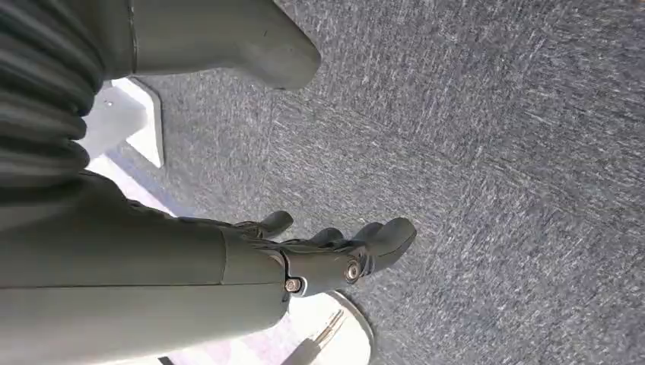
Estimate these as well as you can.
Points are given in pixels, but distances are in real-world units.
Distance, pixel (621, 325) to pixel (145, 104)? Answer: Approximately 127.9 centimetres
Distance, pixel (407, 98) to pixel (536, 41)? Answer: Approximately 20.7 centimetres
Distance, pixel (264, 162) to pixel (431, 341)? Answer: Approximately 60.6 centimetres
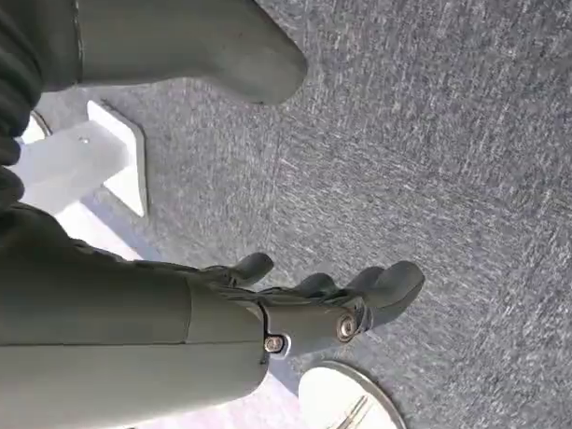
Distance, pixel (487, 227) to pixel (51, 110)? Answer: Approximately 138.4 centimetres
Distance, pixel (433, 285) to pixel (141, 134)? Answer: Approximately 82.9 centimetres
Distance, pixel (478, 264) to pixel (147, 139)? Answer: Approximately 85.7 centimetres
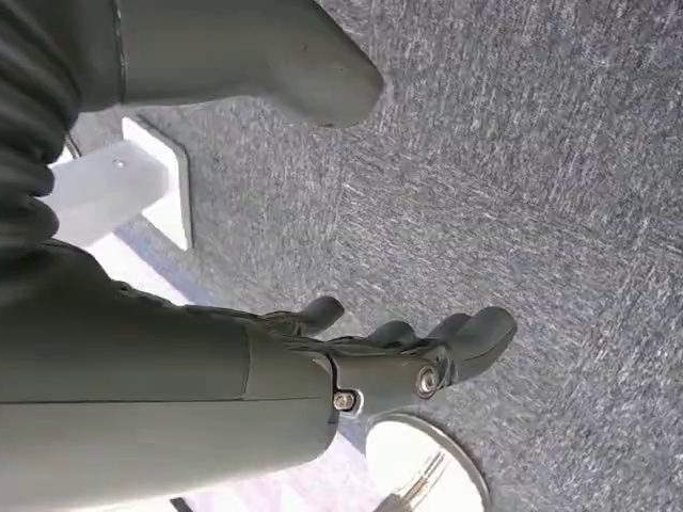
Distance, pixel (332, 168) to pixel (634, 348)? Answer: Approximately 54.1 centimetres
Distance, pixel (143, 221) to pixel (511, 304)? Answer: Approximately 107.2 centimetres
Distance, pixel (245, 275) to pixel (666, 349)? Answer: Approximately 84.7 centimetres
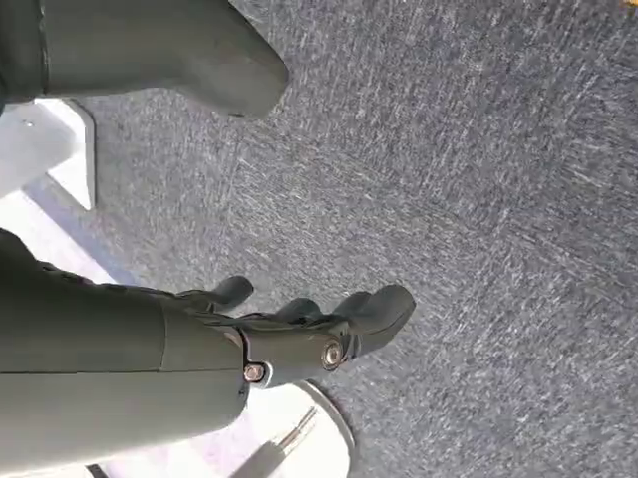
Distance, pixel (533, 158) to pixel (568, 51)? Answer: Approximately 11.9 centimetres
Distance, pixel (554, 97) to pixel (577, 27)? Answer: Approximately 7.1 centimetres
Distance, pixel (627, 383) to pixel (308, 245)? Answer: Approximately 49.3 centimetres
